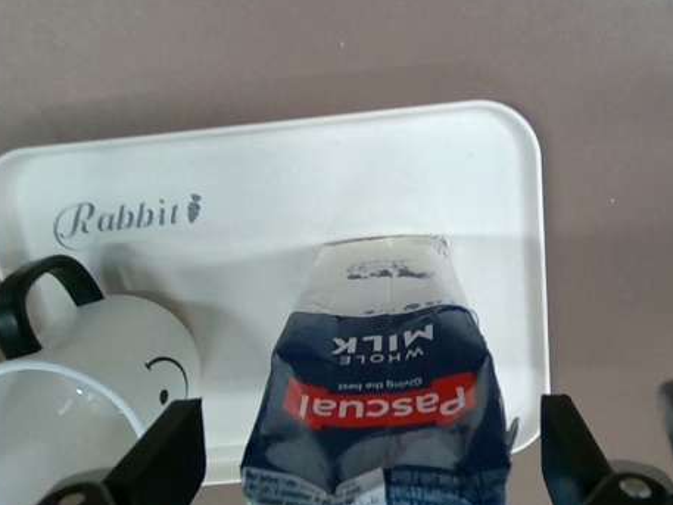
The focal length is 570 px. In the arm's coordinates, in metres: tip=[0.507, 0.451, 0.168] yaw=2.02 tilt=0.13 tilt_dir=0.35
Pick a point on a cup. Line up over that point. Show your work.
Cup: at (50, 415)
Where the gripper would land: (372, 405)
Gap right in the image ≈ -0.187 m
Gap up in the image ≈ -0.091 m
Image right, in the arm's axes = (cos(yaw), sin(yaw)) = (cos(2.02), sin(2.02)) = (-0.434, 0.901)
Image up, in the arm's axes = (-sin(yaw), cos(yaw)) = (-0.901, -0.434)
Move = gap right · image right + gap up · image up = -0.187 · (-0.434, 0.901) + (-0.091) · (-0.901, -0.434) = (0.163, -0.129) m
New position = tip + move = (0.507, 0.451) + (0.163, -0.129) = (0.670, 0.322) m
Distance to move = √(0.163² + (-0.129)²) = 0.208 m
Lined up before the move (within 0.02 m)? 0.208 ≥ 0.02, so no
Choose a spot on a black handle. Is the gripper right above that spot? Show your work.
Black handle: at (12, 327)
Where the gripper would land: (372, 405)
Gap right in the image ≈ -0.173 m
Gap up in the image ≈ -0.022 m, ignoring height (the point only appears above the landing spot because of the viewpoint)
Image right, in the arm's axes = (cos(yaw), sin(yaw)) = (cos(2.02), sin(2.02)) = (-0.434, 0.901)
Image up, in the arm's axes = (-sin(yaw), cos(yaw)) = (-0.901, -0.434)
Move = gap right · image right + gap up · image up = -0.173 · (-0.434, 0.901) + (-0.022) · (-0.901, -0.434) = (0.095, -0.146) m
New position = tip + move = (0.507, 0.451) + (0.095, -0.146) = (0.602, 0.305) m
Distance to move = √(0.095² + (-0.146)²) = 0.174 m
Lined up (within 0.02 m)? 0.174 ≥ 0.02, so no
